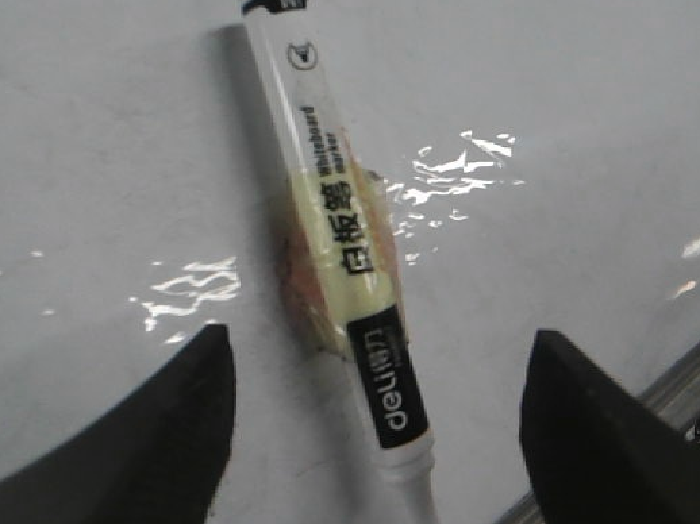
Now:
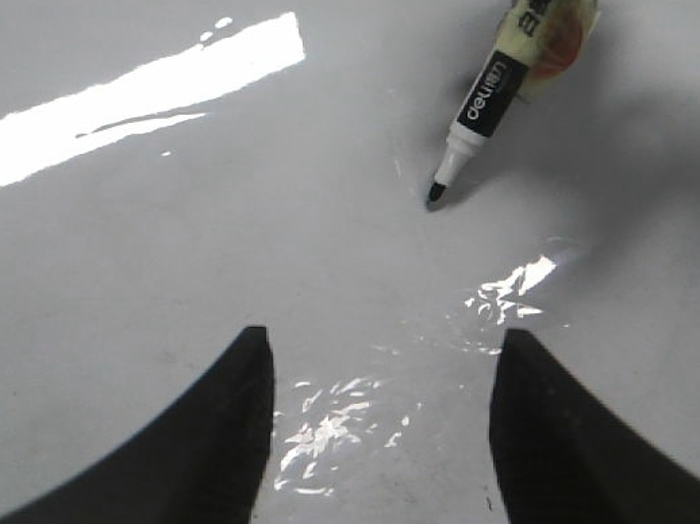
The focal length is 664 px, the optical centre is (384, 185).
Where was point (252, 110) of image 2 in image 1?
out of view
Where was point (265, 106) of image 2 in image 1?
out of view
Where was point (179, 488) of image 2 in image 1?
on the gripper
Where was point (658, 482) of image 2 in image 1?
on the gripper
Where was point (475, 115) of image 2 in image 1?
moved
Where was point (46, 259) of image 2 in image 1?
out of view
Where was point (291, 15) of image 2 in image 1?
out of view
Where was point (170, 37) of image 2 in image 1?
out of view
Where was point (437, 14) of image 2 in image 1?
out of view
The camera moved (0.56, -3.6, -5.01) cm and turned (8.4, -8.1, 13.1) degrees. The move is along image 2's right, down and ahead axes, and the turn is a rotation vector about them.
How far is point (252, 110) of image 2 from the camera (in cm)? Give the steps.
In image 1: out of view, so can't triangulate
Estimated depth ≈ 23.2 cm
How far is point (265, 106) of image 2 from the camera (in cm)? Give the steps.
In image 1: out of view, so can't triangulate
Estimated depth ≈ 23.4 cm
